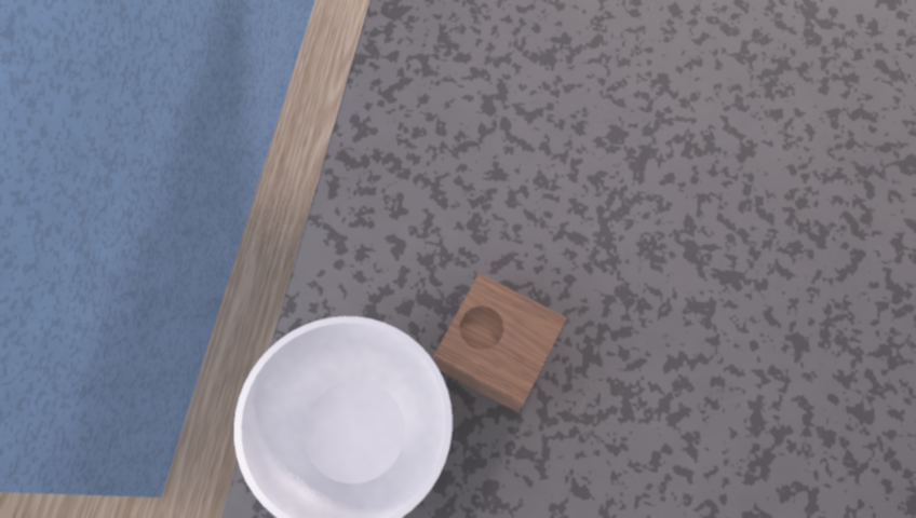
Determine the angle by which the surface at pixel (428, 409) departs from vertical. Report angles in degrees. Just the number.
33
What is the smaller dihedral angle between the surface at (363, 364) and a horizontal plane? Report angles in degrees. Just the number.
47
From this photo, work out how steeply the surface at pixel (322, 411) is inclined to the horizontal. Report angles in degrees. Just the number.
0
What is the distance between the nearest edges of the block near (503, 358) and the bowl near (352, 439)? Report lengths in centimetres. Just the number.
0.5
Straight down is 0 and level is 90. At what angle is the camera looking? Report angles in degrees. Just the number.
17
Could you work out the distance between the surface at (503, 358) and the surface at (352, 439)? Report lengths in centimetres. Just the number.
14.3
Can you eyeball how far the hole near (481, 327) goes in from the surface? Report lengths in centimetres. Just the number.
0.6
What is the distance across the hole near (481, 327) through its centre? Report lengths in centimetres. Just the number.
3.4
